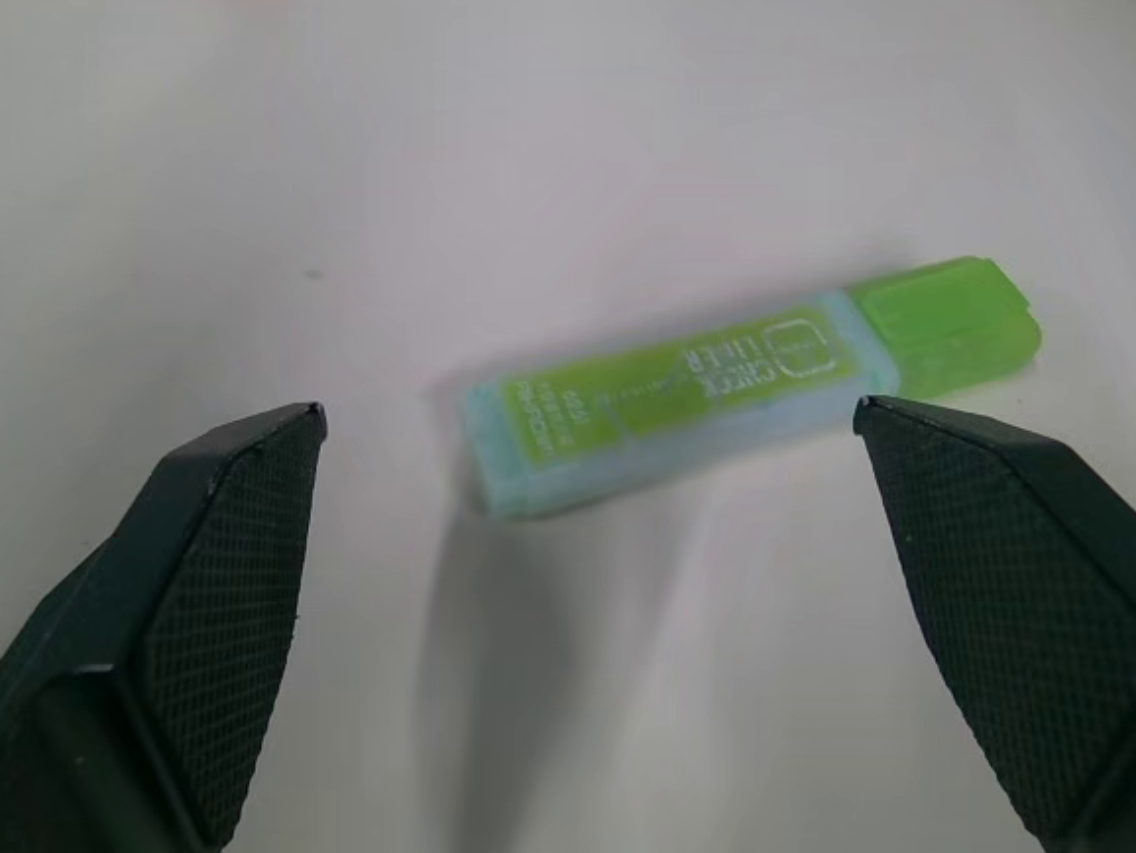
Operator: What is the longest measurement of the green highlighter?
A) 21 centimetres
B) 12 centimetres
Robot: B)
